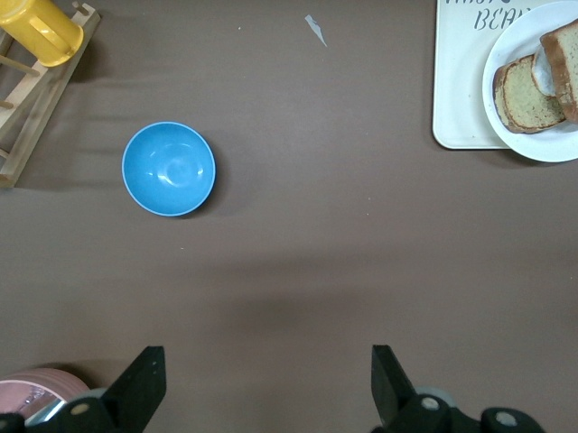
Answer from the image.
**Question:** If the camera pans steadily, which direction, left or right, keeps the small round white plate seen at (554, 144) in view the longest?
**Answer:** Right

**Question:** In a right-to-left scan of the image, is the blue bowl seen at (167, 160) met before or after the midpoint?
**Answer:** After

